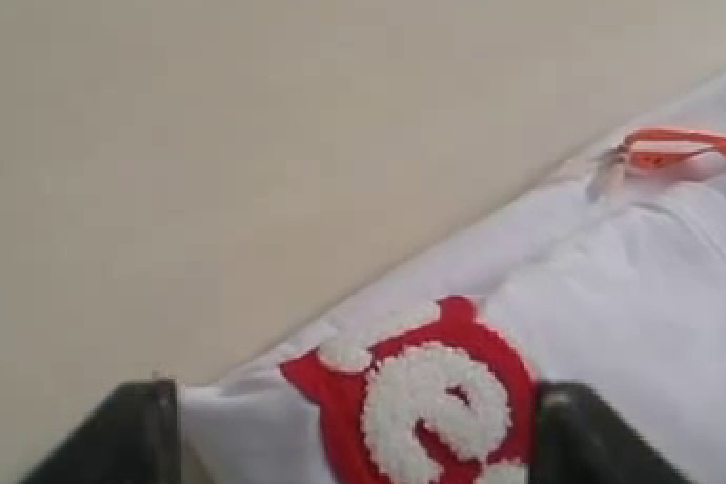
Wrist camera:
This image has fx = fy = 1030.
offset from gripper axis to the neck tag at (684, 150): Right 0.131 meters, down 0.061 meters
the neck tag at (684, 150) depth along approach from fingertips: 0.288 meters
